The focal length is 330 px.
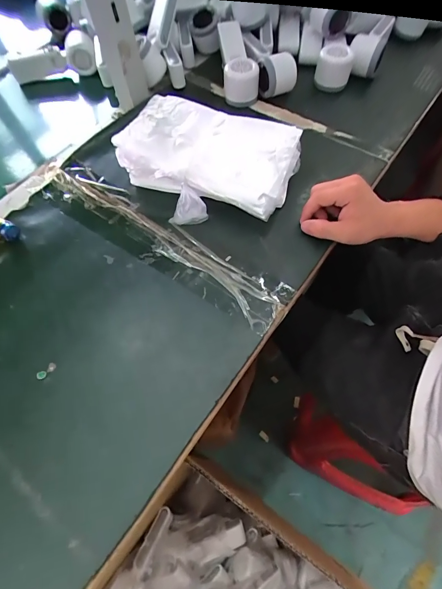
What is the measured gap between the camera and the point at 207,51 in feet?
2.029

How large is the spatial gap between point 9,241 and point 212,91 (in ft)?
1.407

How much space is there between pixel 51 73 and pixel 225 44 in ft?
1.110

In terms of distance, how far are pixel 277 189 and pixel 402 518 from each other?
96.8 centimetres

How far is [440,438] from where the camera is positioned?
416mm

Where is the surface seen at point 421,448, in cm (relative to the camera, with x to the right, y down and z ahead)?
(27.3, 21.0, 45.3)

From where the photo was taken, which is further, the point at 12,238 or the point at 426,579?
the point at 426,579

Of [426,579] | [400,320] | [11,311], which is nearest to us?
[11,311]

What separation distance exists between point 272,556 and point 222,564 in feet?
0.321

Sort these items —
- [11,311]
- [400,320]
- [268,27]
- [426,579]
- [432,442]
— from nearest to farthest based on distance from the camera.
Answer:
[11,311], [432,442], [400,320], [268,27], [426,579]

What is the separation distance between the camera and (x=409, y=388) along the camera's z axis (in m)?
0.495

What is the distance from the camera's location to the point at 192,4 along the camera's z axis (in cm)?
58.0

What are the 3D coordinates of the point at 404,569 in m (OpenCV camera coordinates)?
(0.471, 0.707, 0.855)

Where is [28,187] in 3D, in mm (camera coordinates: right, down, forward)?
(-295, -164, 509)

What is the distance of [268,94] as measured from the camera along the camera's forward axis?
568 mm

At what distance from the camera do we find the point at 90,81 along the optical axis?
66.4 cm

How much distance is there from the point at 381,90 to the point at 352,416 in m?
0.588

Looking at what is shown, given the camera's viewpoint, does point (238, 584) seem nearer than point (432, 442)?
No

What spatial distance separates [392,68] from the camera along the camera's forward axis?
24.37 inches

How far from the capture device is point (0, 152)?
112.3 centimetres

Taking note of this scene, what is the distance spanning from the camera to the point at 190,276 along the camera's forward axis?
425 millimetres

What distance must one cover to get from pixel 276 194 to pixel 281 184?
20 millimetres

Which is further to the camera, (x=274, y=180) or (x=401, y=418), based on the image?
(x=401, y=418)
